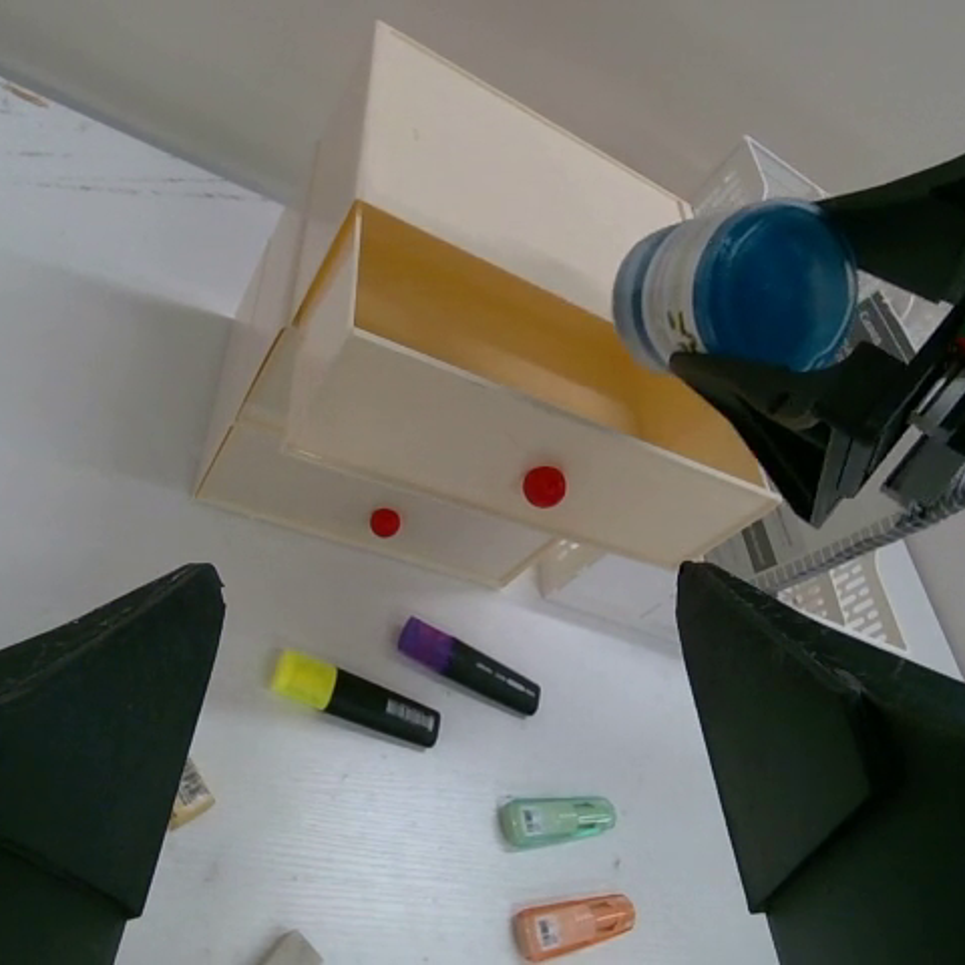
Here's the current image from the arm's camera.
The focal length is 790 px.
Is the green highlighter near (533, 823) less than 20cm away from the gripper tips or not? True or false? False
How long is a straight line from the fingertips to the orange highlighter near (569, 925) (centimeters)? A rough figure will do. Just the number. 38
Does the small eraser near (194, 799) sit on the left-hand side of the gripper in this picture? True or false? True
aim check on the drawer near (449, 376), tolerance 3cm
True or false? False
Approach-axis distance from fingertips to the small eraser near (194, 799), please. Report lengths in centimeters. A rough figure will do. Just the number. 4
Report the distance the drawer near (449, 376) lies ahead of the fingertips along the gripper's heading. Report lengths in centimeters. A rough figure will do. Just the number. 14
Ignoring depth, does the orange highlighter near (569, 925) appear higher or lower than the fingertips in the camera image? Lower
